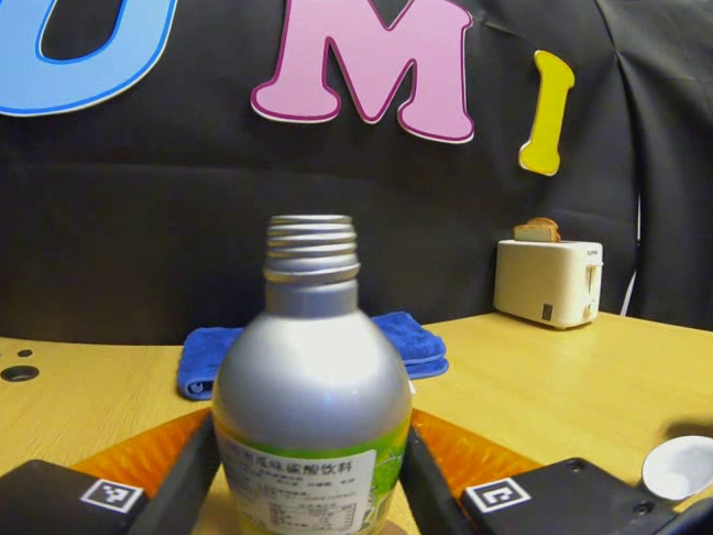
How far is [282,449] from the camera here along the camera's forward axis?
81mm

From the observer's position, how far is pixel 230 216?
1.342 ft

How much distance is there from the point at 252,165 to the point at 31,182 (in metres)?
0.290

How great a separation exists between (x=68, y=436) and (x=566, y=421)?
0.478 m

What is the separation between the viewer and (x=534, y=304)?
637 mm

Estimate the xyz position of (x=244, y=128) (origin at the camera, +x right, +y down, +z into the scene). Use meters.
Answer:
(-0.130, -0.190, 0.376)

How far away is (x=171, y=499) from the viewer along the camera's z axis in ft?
0.216

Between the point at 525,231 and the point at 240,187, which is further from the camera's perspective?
the point at 525,231

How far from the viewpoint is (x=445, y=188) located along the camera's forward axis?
550 mm

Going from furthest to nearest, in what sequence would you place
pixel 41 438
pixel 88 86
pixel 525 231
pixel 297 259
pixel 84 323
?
1. pixel 525 231
2. pixel 84 323
3. pixel 88 86
4. pixel 41 438
5. pixel 297 259

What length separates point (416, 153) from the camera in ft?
1.637

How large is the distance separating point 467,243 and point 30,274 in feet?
2.280

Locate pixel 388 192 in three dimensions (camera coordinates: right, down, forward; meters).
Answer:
(0.049, -0.124, 0.501)

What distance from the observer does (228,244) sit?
16.61 inches

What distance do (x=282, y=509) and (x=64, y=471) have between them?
0.067 metres

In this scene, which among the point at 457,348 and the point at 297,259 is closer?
the point at 297,259

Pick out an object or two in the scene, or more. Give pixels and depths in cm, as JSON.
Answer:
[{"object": "green label", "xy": [386, 479], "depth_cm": 9.6}]

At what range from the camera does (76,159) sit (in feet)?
0.966
